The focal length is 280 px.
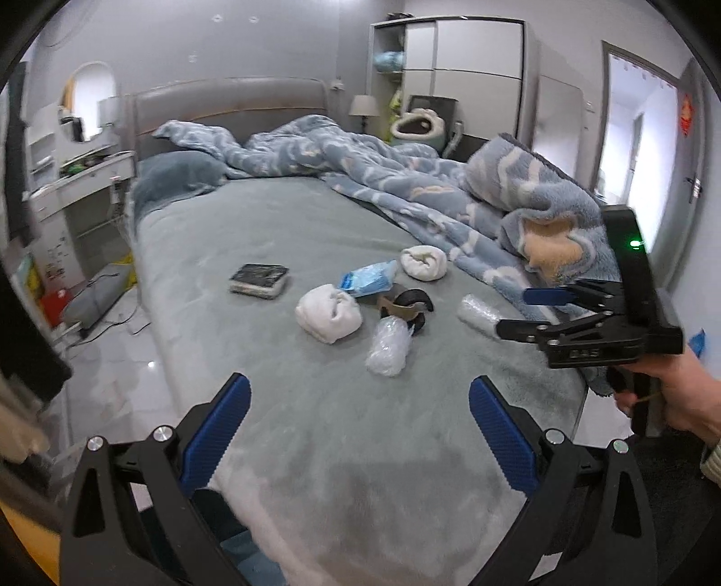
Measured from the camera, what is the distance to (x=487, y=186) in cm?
39.9

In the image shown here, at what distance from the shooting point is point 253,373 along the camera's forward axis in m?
0.251

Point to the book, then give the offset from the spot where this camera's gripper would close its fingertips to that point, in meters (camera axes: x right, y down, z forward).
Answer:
[259,281], offset (-0.130, -0.058, 0.221)

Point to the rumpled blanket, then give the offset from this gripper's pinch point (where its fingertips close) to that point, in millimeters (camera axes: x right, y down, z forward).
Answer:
[518, 199], offset (231, -177, 201)

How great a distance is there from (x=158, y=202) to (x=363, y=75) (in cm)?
230.9

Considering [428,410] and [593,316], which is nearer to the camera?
[593,316]

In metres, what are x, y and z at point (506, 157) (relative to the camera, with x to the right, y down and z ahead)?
(0.221, -0.208, 0.331)

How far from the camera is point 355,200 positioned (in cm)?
71.0

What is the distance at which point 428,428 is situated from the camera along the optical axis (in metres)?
0.207

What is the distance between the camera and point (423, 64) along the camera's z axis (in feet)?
5.605

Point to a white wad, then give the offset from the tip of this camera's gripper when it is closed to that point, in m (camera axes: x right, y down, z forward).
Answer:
[329,312], offset (-0.028, -0.021, 0.141)

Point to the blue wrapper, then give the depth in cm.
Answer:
(367,278), 34.0 cm

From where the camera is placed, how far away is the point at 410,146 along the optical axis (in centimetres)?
132.4

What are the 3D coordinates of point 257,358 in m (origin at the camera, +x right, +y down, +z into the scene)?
(-0.104, 0.062, 0.267)

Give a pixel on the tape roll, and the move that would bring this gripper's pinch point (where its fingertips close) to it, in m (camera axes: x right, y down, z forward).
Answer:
(406, 304), offset (0.057, -0.027, 0.193)

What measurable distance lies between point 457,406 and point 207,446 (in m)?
0.212

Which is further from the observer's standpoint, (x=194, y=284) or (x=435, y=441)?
(x=194, y=284)

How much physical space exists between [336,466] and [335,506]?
0.109ft

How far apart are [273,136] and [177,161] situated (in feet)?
2.634

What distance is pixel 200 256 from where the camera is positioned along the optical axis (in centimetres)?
44.9

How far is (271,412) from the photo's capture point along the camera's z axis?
8.59 inches

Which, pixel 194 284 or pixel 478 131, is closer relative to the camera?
pixel 194 284
